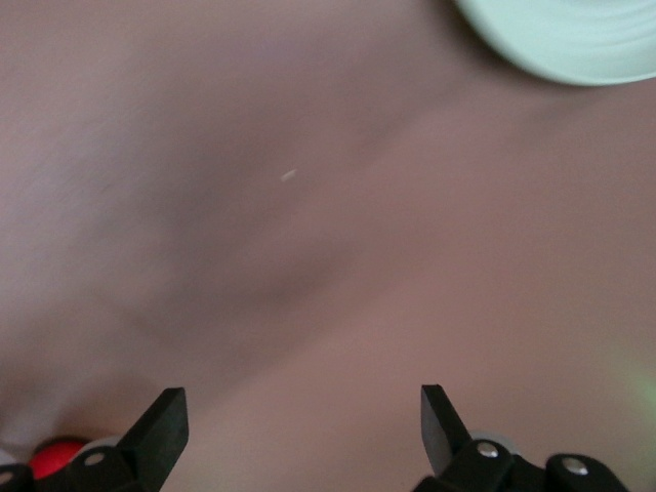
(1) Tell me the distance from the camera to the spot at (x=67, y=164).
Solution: Looks like 250 millimetres.
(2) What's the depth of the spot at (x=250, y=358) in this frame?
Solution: It's about 354 millimetres away.
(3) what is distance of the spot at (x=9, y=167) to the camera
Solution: Approximately 249 millimetres.
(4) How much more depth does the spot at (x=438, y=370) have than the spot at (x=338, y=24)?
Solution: Close to 160 millimetres.
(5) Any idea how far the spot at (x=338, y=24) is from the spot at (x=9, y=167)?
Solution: Just about 223 millimetres.
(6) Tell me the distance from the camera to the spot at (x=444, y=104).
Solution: The depth is 243 millimetres.
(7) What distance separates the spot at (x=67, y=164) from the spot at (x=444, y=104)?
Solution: My estimate is 240 millimetres.
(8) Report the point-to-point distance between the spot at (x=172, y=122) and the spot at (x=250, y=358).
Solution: roughly 210 millimetres
